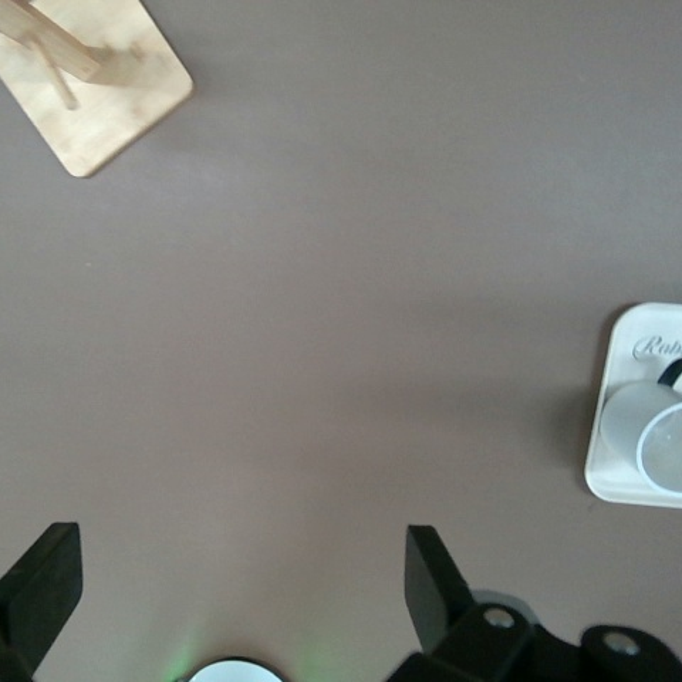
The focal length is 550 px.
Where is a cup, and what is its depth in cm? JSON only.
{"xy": [672, 432], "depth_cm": 59.0}
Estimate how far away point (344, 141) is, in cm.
55.6
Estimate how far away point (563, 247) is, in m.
0.561
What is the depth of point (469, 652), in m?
0.094
